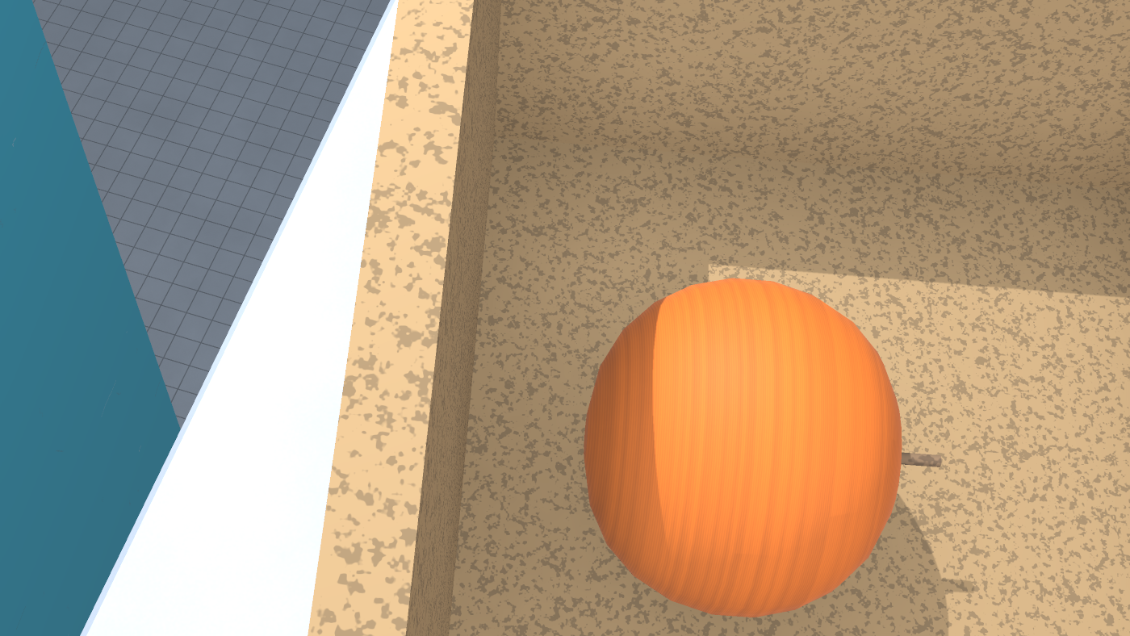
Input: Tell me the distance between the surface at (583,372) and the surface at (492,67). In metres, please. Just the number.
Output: 0.080
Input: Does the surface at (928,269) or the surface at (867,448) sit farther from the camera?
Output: surface at (928,269)
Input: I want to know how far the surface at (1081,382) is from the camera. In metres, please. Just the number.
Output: 0.355
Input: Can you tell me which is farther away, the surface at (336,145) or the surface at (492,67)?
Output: surface at (336,145)
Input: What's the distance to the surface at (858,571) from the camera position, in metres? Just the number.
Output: 0.325
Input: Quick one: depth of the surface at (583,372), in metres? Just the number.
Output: 0.346
